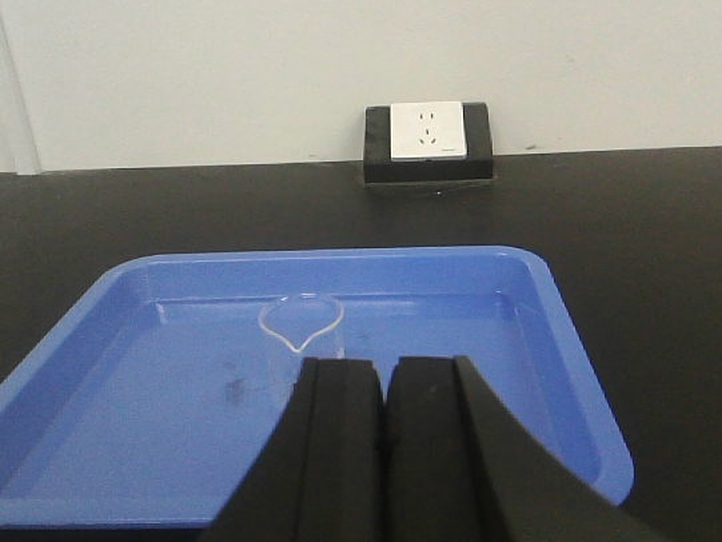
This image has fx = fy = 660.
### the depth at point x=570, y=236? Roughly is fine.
60cm.

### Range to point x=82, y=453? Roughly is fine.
39cm.

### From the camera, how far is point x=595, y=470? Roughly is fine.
32cm.

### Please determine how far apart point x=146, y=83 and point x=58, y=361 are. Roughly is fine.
50cm.

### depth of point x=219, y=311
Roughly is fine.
51cm.

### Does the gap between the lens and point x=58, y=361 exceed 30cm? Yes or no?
Yes.

